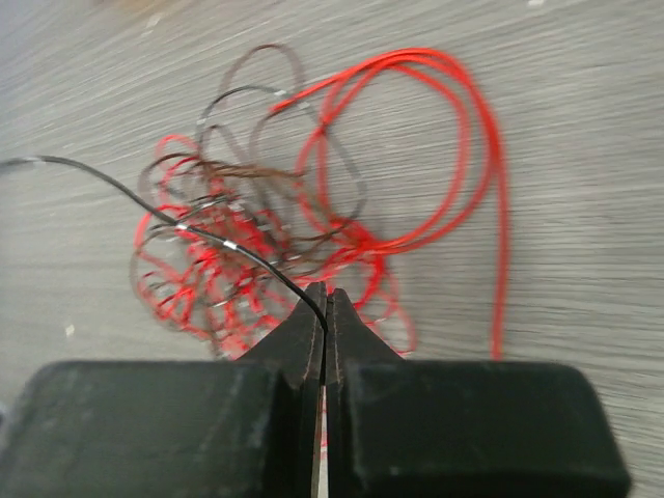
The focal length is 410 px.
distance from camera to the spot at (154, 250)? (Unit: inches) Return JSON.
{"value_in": 12.7}

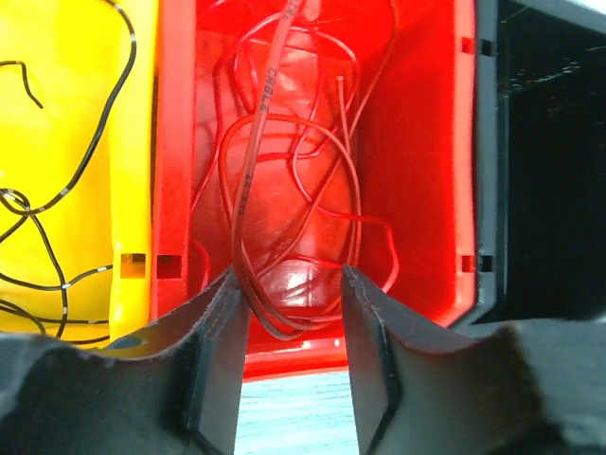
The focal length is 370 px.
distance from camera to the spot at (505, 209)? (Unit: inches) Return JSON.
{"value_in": 10.1}

